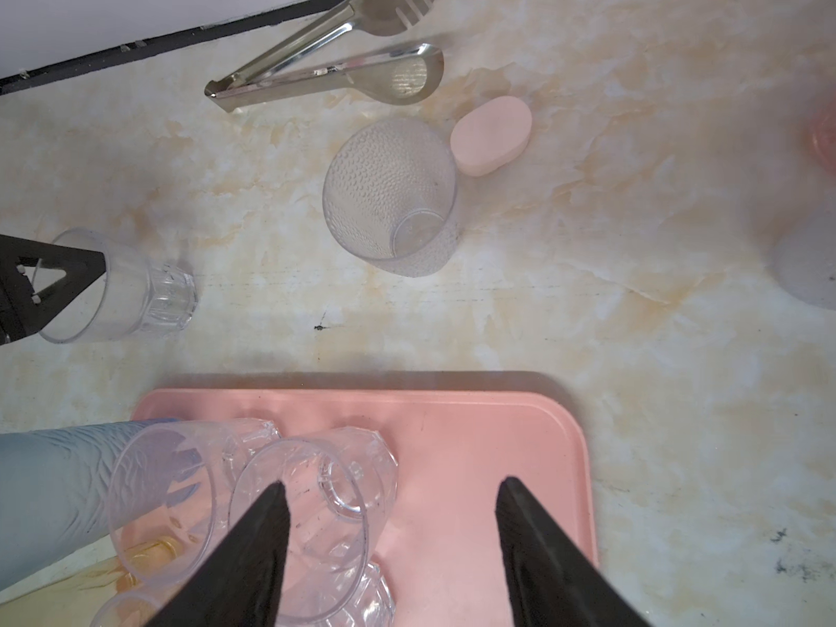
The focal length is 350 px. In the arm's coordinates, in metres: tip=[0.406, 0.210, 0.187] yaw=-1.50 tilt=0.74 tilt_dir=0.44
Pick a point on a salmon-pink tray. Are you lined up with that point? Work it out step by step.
Salmon-pink tray: at (463, 438)
Spot straight below the gripper: (461, 424)
Offset right in the picture ≈ 0.001 m
Offset up in the picture ≈ -0.009 m
Picture right, in the arm's axes = (cos(yaw), sin(yaw)) = (cos(-1.50), sin(-1.50)) = (0.071, -0.997)
Picture up, in the arm's axes = (-sin(yaw), cos(yaw)) = (0.997, 0.071)
Move = offset right × picture right + offset up × picture up = 0.001 × (0.071, -0.997) + (-0.009) × (0.997, 0.071) = (-0.009, -0.002) m
Target = tip + move = (0.406, 0.210) + (-0.009, -0.002) = (0.397, 0.208) m
Length of the move = √((-0.009)² + (-0.002)²) = 0.009 m
Lined up (within 0.02 m)? 0.009 < 0.02, so yes
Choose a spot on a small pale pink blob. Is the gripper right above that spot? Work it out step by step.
Small pale pink blob: at (491, 134)
Spot straight below the gripper: (461, 424)
Offset right in the picture ≈ 0.034 m
Offset up in the picture ≈ 0.191 m
Picture right, in the arm's axes = (cos(yaw), sin(yaw)) = (cos(-1.50), sin(-1.50)) = (0.071, -0.997)
Picture up, in the arm's axes = (-sin(yaw), cos(yaw)) = (0.997, 0.071)
Move = offset right × picture right + offset up × picture up = 0.034 × (0.071, -0.997) + 0.191 × (0.997, 0.071) = (0.193, -0.020) m
Target = tip + move = (0.406, 0.210) + (0.193, -0.020) = (0.599, 0.190) m
Length of the move = √(0.193² + (-0.020)²) = 0.194 m
Lined up (within 0.02 m)? 0.194 ≥ 0.02, so no
